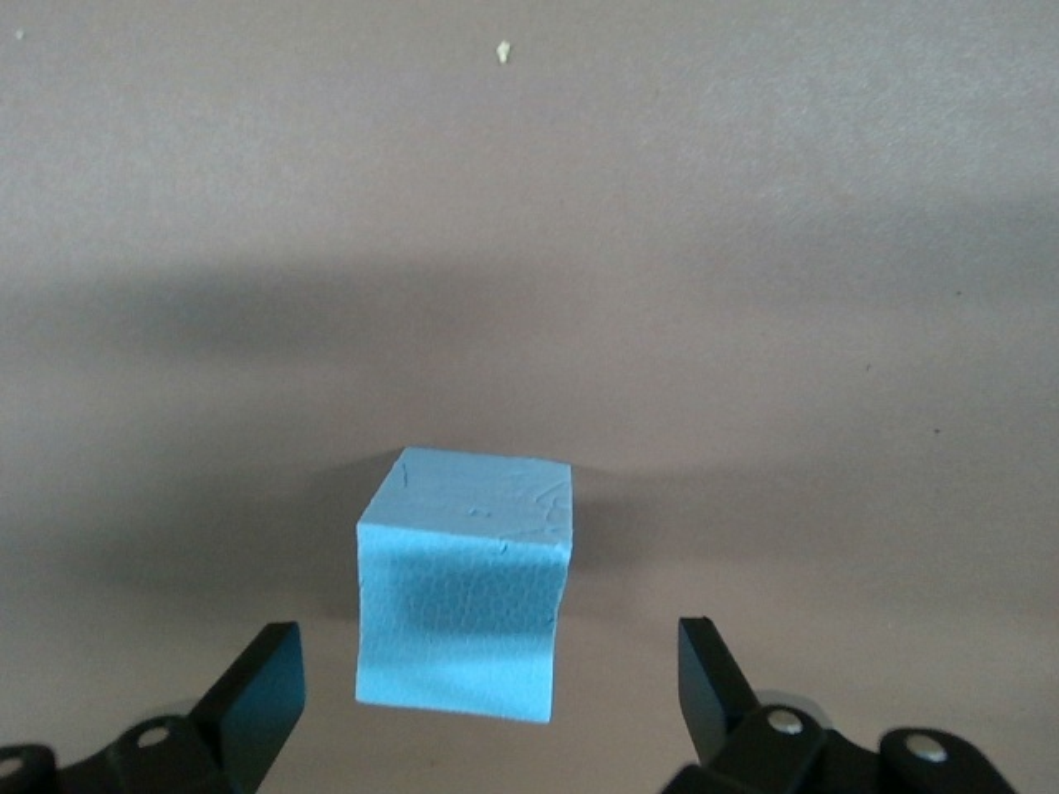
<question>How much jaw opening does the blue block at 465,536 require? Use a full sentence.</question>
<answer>The true width of the blue block at 465,536 is 5.4 cm.</answer>
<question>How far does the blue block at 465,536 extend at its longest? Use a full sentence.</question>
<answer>End to end, the blue block at 465,536 spans about 8.1 cm.</answer>
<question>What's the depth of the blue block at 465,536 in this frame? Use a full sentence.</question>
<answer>From the viewpoint of this photo, the blue block at 465,536 is 16.9 cm away.</answer>
